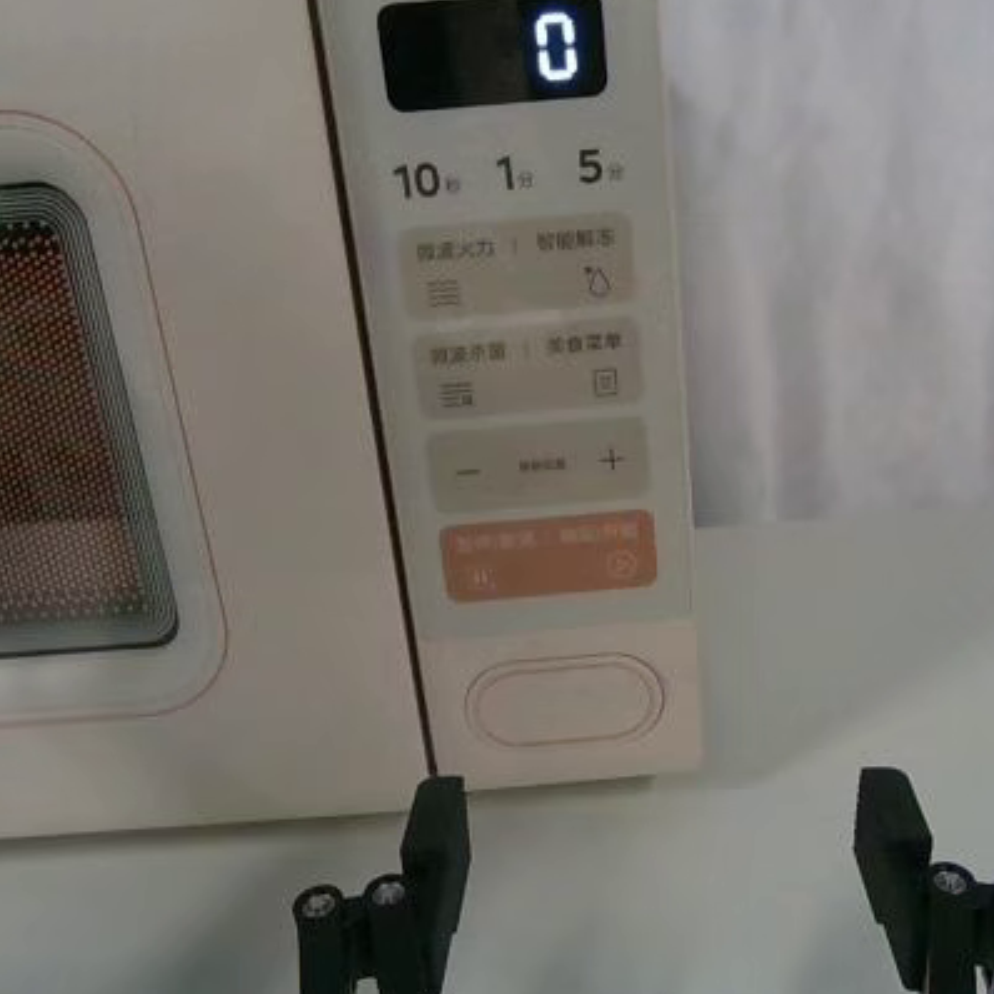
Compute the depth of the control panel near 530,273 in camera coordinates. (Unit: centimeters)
24.5 centimeters
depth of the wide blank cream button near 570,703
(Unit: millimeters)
285 millimeters
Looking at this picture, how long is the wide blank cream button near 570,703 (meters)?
0.058 meters
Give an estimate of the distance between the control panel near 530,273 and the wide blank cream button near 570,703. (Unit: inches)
4.8 inches
